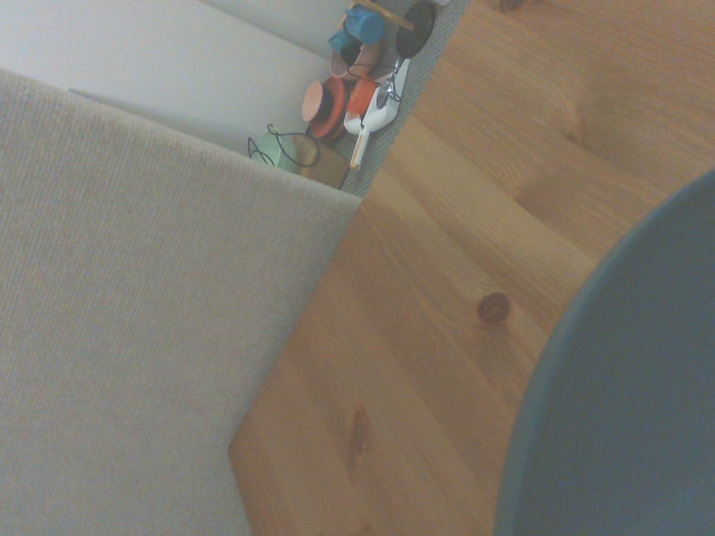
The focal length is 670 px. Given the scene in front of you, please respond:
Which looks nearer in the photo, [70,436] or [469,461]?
[469,461]

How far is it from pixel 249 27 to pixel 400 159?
186.7 cm

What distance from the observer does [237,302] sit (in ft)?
1.993

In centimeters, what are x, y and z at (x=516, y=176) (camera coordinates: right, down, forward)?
(10.3, -6.3, 43.1)

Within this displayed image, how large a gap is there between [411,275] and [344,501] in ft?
0.574

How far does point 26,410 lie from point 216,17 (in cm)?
185.8

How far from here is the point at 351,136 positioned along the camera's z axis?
225.0 centimetres

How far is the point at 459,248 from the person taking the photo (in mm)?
460

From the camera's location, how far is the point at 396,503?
17.94 inches

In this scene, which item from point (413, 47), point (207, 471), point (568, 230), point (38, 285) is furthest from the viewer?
point (413, 47)

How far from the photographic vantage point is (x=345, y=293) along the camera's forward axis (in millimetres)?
564

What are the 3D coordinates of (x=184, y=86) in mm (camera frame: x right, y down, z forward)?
(-552, -619, 2218)

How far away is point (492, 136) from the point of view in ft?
1.508

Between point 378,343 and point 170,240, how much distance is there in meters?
0.191

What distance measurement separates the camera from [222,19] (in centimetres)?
217.5

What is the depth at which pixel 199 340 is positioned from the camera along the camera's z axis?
609 mm

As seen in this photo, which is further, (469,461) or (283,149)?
(283,149)

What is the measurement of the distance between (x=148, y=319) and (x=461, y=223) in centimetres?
28.4

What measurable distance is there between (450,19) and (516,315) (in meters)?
1.702

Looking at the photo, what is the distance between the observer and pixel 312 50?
2351mm

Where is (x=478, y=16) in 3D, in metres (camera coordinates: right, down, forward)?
(0.092, -0.192, 0.503)

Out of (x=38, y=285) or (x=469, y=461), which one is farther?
(x=38, y=285)

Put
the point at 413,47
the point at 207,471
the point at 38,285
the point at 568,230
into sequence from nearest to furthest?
the point at 568,230 < the point at 38,285 < the point at 207,471 < the point at 413,47
